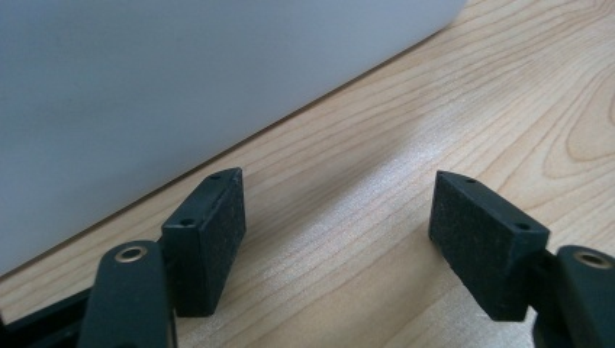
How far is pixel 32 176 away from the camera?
0.073 meters

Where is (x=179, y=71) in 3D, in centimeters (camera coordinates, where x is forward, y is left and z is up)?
(7.6, 3.2, 2.5)

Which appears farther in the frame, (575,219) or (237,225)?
(575,219)

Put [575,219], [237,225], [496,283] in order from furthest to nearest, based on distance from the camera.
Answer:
[575,219]
[237,225]
[496,283]

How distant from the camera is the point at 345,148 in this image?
4.83 inches

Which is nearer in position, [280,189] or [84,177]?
[84,177]

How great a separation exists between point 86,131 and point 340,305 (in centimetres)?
8.2

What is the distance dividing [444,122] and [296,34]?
74mm

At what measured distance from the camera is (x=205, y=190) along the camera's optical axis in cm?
7.9

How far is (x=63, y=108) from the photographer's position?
0.214ft

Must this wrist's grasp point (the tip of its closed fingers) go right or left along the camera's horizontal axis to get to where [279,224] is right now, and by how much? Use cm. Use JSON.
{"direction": "left", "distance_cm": 1.9}

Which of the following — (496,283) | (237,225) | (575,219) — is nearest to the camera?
(496,283)

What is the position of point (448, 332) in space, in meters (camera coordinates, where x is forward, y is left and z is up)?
(0.091, -0.041, -0.046)

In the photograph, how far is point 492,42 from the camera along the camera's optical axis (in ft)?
0.507

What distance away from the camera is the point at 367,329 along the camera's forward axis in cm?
9.1

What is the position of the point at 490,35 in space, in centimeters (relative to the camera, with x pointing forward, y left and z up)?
(15.7, -9.2, 7.1)

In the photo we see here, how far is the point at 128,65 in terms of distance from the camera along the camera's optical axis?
0.067 meters

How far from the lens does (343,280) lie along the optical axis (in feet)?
0.322

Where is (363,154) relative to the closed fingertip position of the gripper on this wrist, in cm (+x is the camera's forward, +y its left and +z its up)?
(0.9, -1.2, 1.4)

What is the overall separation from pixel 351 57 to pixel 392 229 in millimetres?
66

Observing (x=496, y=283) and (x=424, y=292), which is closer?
(x=496, y=283)

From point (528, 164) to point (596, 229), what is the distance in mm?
30

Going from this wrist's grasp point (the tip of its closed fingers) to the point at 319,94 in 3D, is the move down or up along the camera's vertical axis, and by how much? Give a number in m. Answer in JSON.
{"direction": "up", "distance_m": 0.038}

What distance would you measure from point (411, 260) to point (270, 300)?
4.7cm

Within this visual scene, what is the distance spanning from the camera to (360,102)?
0.134m

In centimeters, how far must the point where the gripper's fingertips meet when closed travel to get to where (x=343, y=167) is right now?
1.1

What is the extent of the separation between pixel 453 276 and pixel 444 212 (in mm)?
28
